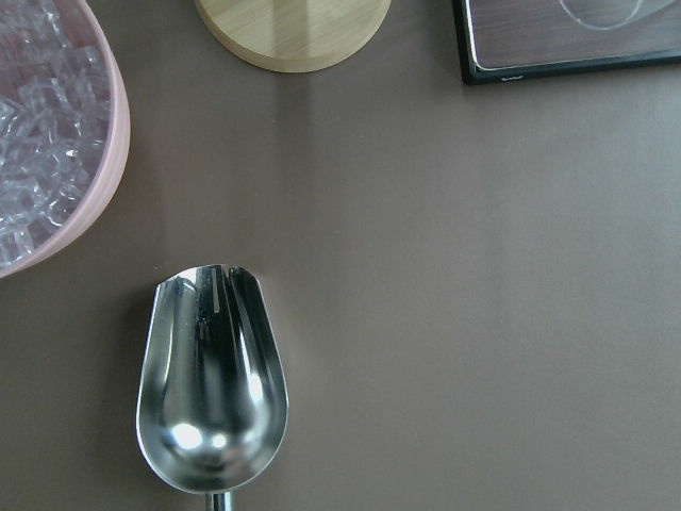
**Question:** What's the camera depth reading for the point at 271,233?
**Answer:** approx. 35.8cm

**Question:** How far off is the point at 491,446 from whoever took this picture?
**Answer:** approx. 36.0cm

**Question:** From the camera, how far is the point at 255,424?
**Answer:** approx. 32.8cm

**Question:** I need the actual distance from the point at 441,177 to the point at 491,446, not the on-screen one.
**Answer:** approx. 20.1cm

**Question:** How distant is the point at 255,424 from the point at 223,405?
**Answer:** approx. 2.5cm

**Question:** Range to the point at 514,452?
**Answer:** approx. 36.0cm

